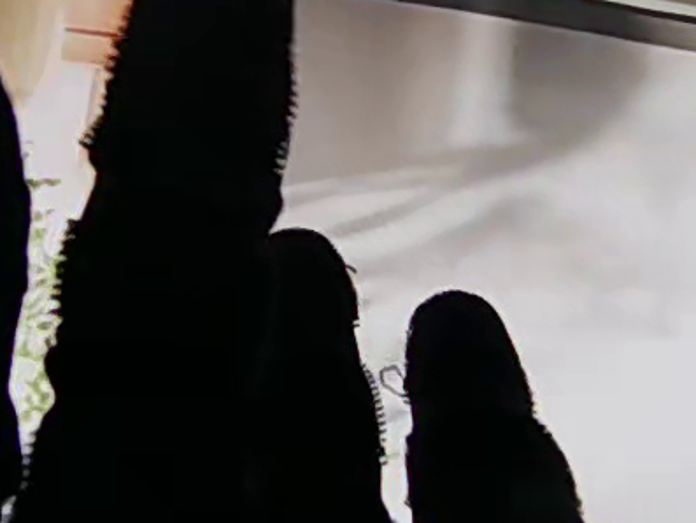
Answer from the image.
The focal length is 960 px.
Prompt: Could you estimate how far pixel column 642, row 455 is from the camera?
Options: 55.7 centimetres | 110.4 centimetres
Response: 55.7 centimetres

Prompt: Tell me the distance from the viewpoint to pixel column 674, row 107.
Options: 55.2 centimetres | 108.6 centimetres | 77.4 centimetres | 152.2 centimetres
Response: 55.2 centimetres

Prompt: what depth is pixel column 493, row 114 at
Options: 96.2 centimetres | 29.9 centimetres | 53.6 centimetres | 172.5 centimetres
Response: 53.6 centimetres

Prompt: Guess how far pixel column 684, row 360 is from the lens.
Options: 27.3 centimetres | 234.4 centimetres | 114.5 centimetres | 55.9 centimetres
Response: 55.9 centimetres

Prompt: Has pixel column 640, row 385 got more than 100 centimetres of space between it and the camera?
Options: Yes | No
Response: No

Prompt: Find the distance between pixel column 83, row 18 and pixel column 493, row 114.
Options: 39.1 centimetres | 23.3 centimetres | 13.9 centimetres | 8.3 centimetres
Response: 23.3 centimetres

Prompt: Find the depth of pixel column 646, row 376.
Options: 55.7 centimetres | 32.2 centimetres
Response: 55.7 centimetres

